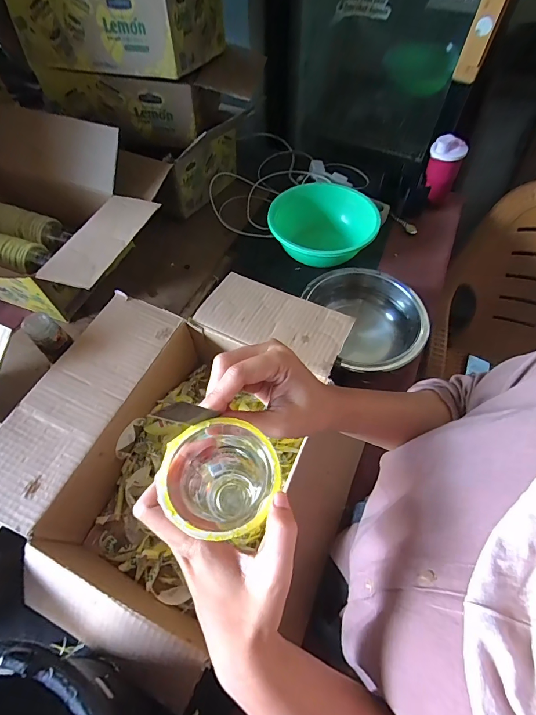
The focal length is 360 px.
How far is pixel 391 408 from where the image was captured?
1.044 feet

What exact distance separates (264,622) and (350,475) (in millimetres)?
316

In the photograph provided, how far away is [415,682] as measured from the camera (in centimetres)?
20.6

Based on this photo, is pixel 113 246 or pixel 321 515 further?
pixel 113 246

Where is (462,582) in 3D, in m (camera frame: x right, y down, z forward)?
(0.117, 0.136, 0.215)

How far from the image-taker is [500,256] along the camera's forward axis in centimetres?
104.4

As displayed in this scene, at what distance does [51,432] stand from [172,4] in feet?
2.328

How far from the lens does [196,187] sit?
2.726 feet

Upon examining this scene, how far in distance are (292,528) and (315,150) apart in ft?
4.251

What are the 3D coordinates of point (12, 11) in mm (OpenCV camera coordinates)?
(-475, -643, 661)

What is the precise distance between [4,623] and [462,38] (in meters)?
2.271

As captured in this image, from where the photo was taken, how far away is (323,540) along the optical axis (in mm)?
470

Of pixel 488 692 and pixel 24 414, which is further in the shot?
pixel 24 414

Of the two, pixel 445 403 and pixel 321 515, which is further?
pixel 321 515

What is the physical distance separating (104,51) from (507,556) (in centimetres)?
93.1

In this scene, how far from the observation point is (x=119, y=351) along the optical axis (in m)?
0.514

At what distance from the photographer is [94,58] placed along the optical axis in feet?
2.228

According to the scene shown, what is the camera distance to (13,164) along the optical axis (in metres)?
0.763

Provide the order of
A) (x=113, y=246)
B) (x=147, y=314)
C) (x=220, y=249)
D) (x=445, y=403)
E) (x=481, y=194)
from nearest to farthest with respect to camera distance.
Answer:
(x=445, y=403) < (x=147, y=314) < (x=113, y=246) < (x=220, y=249) < (x=481, y=194)

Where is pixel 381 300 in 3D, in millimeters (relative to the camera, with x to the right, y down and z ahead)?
(221, -110, 690)

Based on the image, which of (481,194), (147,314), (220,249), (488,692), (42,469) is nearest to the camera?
(488,692)

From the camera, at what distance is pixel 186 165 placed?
30.60 inches

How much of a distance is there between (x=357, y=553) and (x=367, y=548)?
17mm
